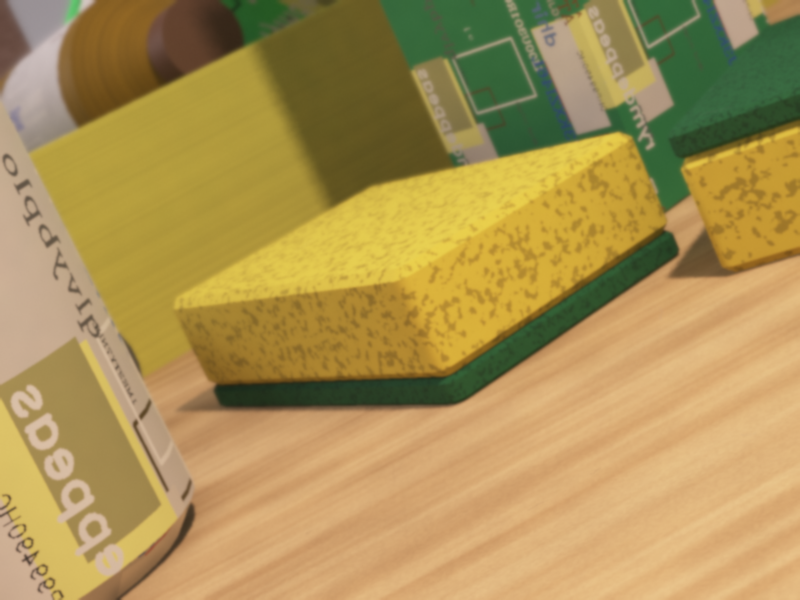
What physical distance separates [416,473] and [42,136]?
35.4 cm

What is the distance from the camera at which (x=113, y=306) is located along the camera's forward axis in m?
0.508

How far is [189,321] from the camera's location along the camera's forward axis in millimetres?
417

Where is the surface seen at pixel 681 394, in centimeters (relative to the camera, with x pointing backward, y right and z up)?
(-28.8, 4.8, -1.6)

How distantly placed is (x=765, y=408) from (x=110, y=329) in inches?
5.28

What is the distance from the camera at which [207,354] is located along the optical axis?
1.371 feet

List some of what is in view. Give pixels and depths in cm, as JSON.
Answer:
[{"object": "sponge", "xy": [430, 281], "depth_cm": 33.6}]

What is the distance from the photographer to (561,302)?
35.5cm

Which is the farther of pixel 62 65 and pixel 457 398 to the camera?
pixel 62 65

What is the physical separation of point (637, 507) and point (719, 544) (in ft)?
0.083

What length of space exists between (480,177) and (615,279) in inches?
1.89

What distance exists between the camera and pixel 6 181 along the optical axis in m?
0.314

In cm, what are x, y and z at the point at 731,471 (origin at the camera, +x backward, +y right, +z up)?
(-24.7, 4.9, -2.5)

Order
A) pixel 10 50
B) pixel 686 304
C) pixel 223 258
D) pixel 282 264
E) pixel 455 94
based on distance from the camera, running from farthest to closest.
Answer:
pixel 10 50 > pixel 223 258 > pixel 455 94 > pixel 282 264 > pixel 686 304

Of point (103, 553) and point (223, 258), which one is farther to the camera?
point (223, 258)

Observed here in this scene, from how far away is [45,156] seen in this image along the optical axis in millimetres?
499

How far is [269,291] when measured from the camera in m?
0.379

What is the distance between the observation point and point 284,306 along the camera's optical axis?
1.230 ft
